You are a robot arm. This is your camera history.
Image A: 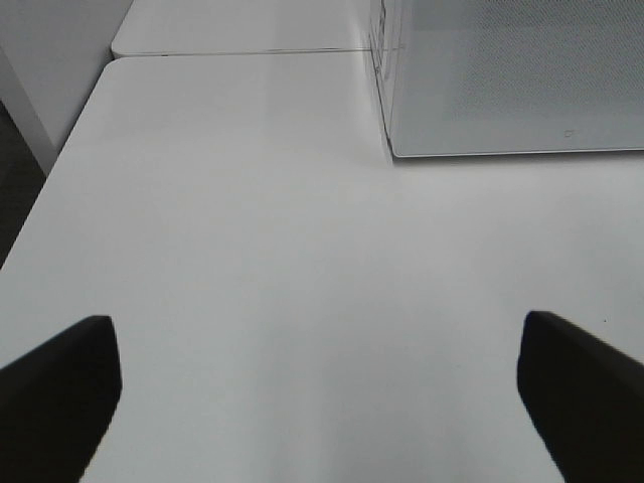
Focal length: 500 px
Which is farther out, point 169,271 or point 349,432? point 169,271
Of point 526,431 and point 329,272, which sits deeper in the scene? point 329,272
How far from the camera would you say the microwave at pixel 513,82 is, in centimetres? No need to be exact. 42 centimeters
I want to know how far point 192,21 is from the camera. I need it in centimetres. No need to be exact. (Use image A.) 73 centimeters
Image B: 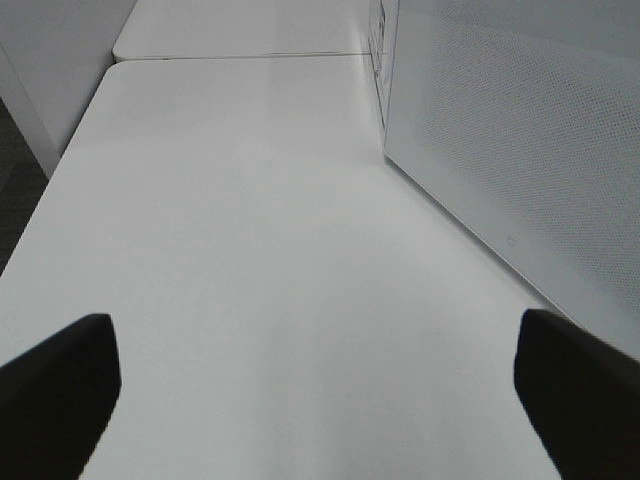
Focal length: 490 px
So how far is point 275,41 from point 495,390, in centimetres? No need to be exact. 50 centimeters
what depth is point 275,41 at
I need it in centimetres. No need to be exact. 64 centimeters
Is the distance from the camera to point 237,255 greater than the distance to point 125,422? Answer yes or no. yes
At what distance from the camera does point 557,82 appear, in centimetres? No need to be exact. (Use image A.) 42 centimeters
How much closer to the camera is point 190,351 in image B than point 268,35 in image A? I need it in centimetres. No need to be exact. 35 centimeters
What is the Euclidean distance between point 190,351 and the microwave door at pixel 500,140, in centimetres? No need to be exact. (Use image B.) 25 centimeters
